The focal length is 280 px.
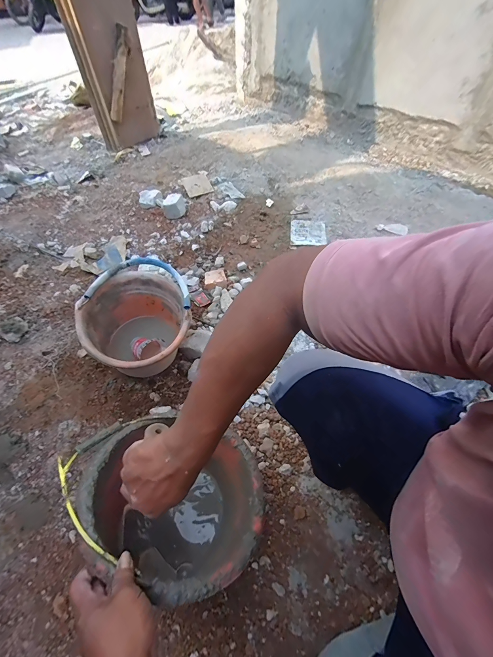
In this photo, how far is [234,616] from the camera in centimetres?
50.9

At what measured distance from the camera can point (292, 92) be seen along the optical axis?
2144 mm

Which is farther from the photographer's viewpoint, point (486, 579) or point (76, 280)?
point (76, 280)

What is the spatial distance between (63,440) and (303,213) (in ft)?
4.19

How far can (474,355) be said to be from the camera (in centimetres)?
16.2

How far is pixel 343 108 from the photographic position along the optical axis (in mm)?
1903

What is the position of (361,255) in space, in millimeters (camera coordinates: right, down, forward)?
(94, -60, 226)

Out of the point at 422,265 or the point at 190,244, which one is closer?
the point at 422,265

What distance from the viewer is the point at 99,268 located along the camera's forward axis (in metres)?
1.06

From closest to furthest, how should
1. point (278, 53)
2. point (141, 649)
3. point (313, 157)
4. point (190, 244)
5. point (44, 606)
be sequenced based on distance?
1. point (141, 649)
2. point (44, 606)
3. point (190, 244)
4. point (313, 157)
5. point (278, 53)

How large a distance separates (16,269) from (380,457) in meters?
1.40

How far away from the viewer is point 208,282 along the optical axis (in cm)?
103.6

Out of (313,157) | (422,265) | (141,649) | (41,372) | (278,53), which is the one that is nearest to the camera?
(422,265)

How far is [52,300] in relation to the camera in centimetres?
98.2

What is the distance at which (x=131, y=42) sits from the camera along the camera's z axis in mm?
1670

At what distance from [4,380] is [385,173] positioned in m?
2.06

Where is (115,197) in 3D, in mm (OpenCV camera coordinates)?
(-703, -705, 1481)

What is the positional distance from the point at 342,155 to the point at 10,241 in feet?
6.23

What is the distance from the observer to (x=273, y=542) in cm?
58.4

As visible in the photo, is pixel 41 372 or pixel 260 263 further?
pixel 260 263

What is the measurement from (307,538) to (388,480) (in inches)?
13.45

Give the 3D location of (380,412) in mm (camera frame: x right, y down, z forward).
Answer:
(176, 110, 363)

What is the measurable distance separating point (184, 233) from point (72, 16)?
1.45m
